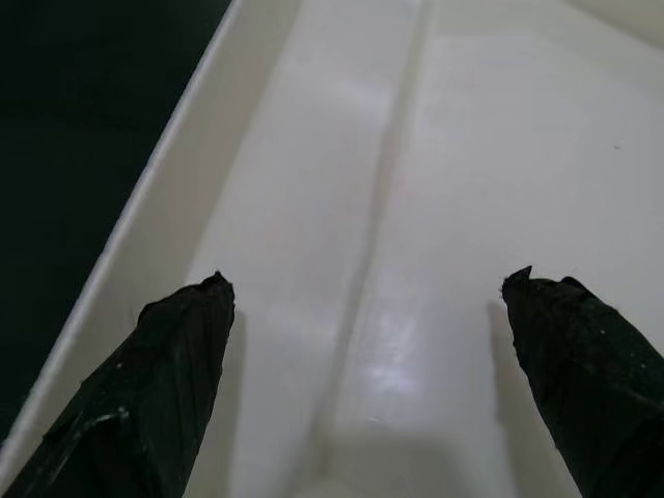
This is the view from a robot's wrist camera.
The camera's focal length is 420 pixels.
- What distance separates the point at (279, 42) from the camera in cm? Leave out the unit.
= 15.8
- Tell me the distance from the camera to the point at (339, 321). Measure in cm. Leave out the unit.
= 12.1
- Range to the point at (300, 215) in cm? Leave out the unit.
= 13.4
- Please tell me the depth of the point at (321, 379) as seen from the camera. Measure in cm. Leave out the unit.
= 11.4
- The point at (287, 458) and the point at (147, 475): which of them is farther from the lens?
= point at (287, 458)
